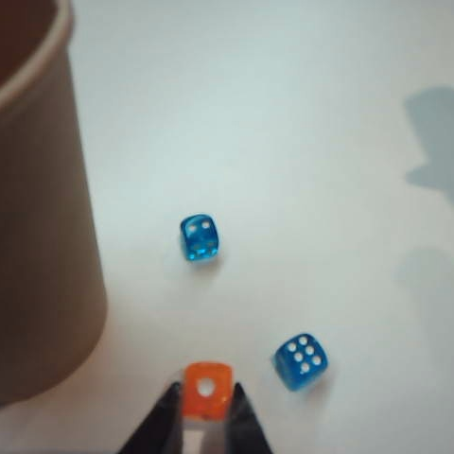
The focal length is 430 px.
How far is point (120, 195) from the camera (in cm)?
16.6
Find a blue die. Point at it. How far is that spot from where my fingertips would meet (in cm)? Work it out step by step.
Where the fingertips would meet: at (205, 400), depth ≈ 9.5 cm
Blue die: at (301, 359), depth ≈ 12.2 cm
Ahead = object depth - fingertip depth = 12.2 - 9.5 = 2.7 cm
Right of the fingertips ≈ 2.4 cm
Down from the fingertips ≈ -0.1 cm
Total distance = √(ahead² + right² + down²) = √(2.7² + 2.4² + (-0.1)²) = 3.6 cm
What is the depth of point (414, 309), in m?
0.148
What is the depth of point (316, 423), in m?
0.124
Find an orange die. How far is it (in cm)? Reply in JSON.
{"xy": [208, 380], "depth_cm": 10.2}
